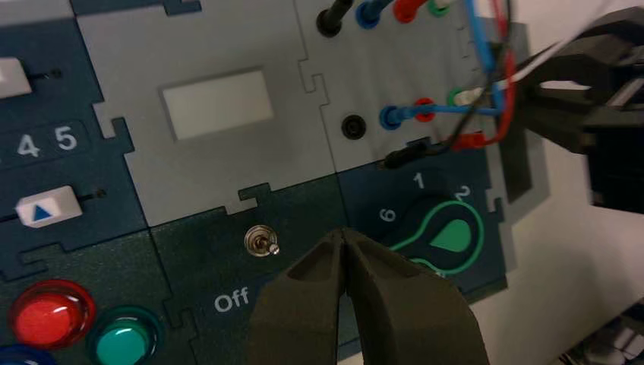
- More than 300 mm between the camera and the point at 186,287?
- no
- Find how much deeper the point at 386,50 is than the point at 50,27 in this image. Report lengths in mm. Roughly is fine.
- 42 mm
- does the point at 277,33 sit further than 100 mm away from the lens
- yes
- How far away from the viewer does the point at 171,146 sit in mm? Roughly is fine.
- 159 mm
